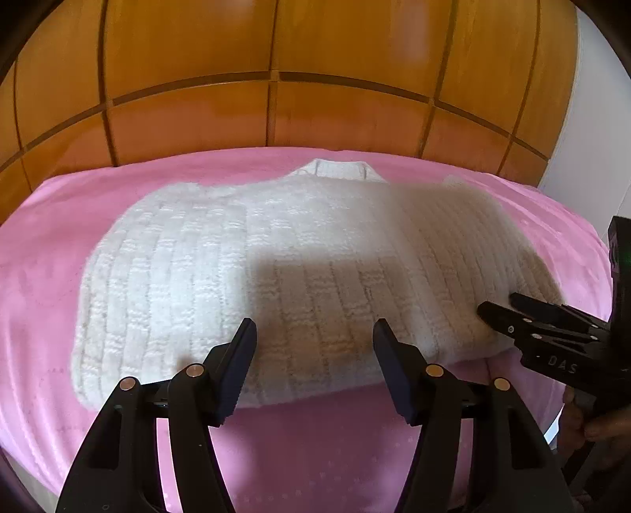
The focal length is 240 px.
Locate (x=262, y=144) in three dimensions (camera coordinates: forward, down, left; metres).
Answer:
(0.465, -0.241, 0.114)

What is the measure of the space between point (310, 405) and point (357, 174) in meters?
0.266

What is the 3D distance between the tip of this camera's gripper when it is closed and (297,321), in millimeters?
10

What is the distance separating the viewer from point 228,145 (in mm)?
447

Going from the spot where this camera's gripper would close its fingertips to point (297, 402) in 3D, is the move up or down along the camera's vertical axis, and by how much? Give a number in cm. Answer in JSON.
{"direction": "down", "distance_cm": 4.9}

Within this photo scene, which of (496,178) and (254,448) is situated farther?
(496,178)

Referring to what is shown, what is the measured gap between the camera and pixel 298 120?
0.446m

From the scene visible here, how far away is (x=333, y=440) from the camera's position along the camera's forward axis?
105 millimetres

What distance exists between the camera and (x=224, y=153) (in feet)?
1.367

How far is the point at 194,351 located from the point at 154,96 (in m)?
0.498

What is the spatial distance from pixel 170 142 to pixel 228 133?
0.133 metres

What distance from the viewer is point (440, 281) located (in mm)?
163

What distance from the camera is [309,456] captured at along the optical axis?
0.320ft

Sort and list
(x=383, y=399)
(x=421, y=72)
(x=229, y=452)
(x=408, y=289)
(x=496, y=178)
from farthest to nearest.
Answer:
1. (x=496, y=178)
2. (x=421, y=72)
3. (x=408, y=289)
4. (x=383, y=399)
5. (x=229, y=452)

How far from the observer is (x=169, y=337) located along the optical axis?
11.8 cm

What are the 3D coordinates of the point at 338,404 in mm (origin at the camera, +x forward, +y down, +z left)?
(122, 86, -13)

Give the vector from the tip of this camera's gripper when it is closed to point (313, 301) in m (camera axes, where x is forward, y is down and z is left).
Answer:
(0.011, -0.009, 0.001)

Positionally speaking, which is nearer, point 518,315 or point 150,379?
point 150,379

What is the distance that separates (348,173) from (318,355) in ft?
0.781

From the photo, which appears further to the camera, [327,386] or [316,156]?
[316,156]

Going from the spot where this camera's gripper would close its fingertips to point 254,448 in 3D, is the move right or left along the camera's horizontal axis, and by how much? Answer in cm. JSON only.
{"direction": "left", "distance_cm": 3.3}

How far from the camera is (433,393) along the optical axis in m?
0.062

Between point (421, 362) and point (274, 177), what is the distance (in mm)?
305

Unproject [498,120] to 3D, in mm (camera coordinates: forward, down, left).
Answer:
(497, -431, -575)

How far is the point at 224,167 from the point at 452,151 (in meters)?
0.604

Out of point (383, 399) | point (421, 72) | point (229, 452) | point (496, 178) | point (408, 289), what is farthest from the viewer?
point (496, 178)

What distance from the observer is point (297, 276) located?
15.2 cm
